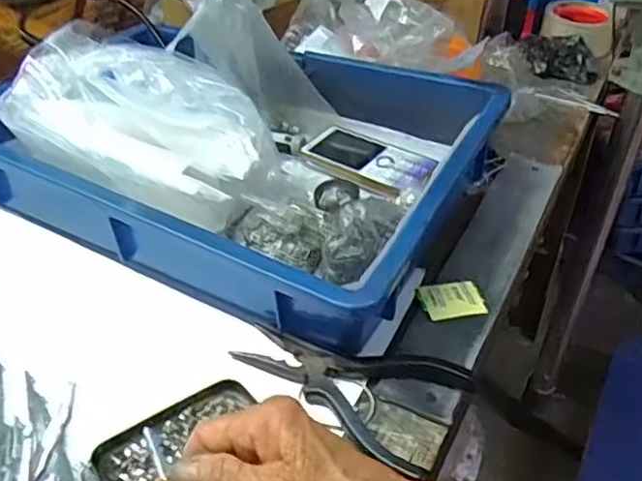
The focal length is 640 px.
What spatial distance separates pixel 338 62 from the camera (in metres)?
0.653

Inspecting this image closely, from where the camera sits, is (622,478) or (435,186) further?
(622,478)

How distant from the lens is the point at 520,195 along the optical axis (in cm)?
60.7

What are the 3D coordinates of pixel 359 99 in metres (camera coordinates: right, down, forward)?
(0.040, -0.146, 0.664)

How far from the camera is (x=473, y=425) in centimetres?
118.1

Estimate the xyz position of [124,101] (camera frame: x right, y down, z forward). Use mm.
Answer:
(-152, -108, 498)

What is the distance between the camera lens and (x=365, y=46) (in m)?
0.668

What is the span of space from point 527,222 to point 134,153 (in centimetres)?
34.7

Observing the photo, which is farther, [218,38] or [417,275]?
[218,38]

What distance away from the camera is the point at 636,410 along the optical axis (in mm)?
1049

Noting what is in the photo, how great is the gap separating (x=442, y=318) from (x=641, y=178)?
2.832 feet

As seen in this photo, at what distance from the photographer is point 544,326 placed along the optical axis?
1.402 m

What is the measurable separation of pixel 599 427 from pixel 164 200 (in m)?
0.837

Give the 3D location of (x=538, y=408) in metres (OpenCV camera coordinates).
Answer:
(0.395, 0.305, 1.160)

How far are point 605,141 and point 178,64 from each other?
0.842m

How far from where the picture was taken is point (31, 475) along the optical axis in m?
0.359

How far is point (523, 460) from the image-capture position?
1.174 metres

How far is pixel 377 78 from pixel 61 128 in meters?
0.297

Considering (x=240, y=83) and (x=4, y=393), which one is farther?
(x=240, y=83)

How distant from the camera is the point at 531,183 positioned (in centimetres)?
62.2

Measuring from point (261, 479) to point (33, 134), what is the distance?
1.183 feet

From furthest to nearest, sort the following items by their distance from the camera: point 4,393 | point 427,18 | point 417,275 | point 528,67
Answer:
point 528,67 → point 427,18 → point 417,275 → point 4,393

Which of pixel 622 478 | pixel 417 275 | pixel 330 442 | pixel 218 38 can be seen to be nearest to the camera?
pixel 330 442
